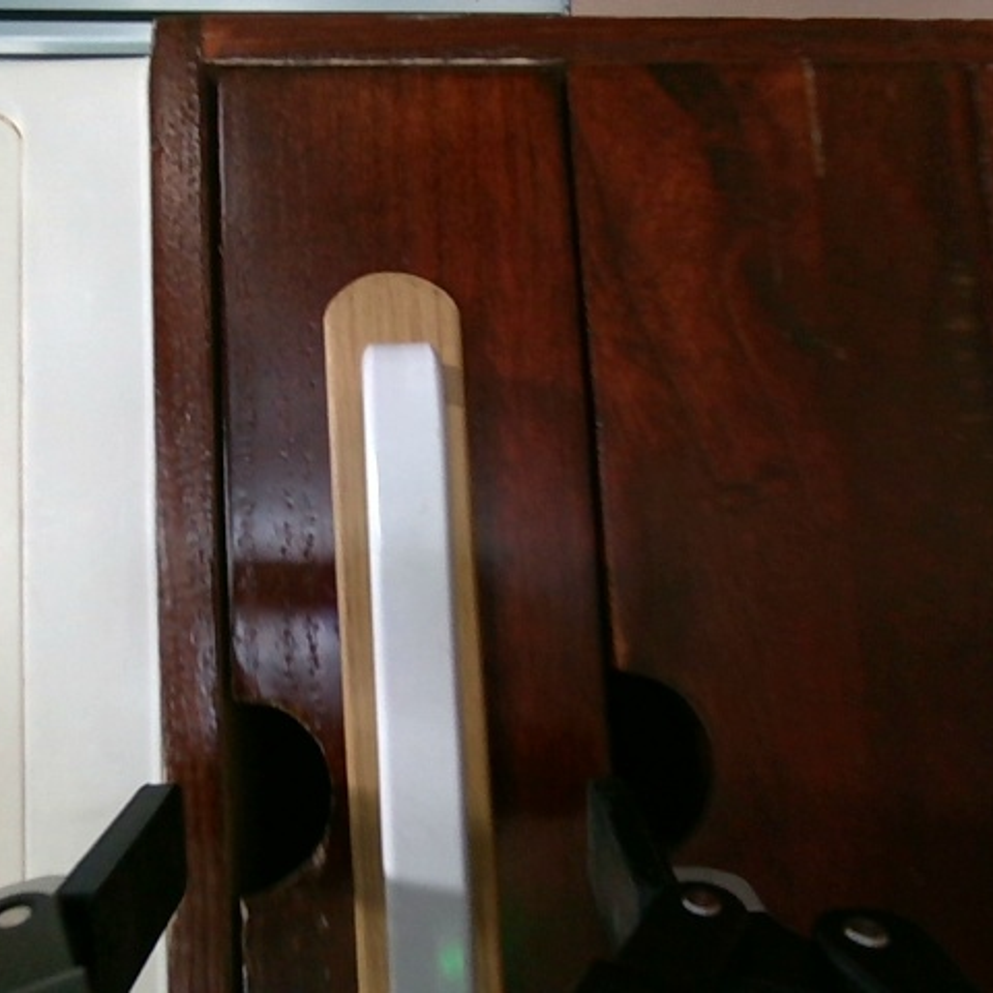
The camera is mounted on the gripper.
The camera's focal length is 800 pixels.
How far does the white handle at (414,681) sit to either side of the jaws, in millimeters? 8 mm to the right
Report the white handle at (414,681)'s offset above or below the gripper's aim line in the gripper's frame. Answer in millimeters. 26 mm up
